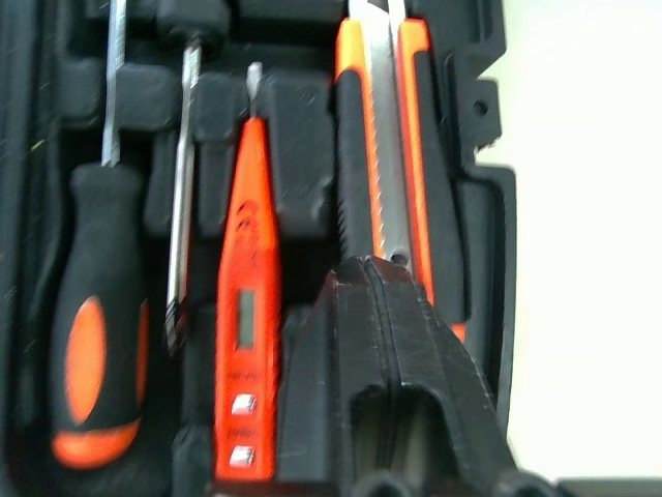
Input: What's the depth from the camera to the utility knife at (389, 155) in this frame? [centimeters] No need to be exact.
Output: I'd estimate 13 centimeters.
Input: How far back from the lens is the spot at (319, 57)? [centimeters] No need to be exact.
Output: The spot at (319, 57) sits about 14 centimeters away.
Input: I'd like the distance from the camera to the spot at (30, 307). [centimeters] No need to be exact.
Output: That's 11 centimeters.
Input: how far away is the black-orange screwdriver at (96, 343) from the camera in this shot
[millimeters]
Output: 106 millimeters from the camera.
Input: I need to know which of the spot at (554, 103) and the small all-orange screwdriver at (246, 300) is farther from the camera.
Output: It's the spot at (554, 103).
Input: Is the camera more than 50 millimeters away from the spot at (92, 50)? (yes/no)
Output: Yes
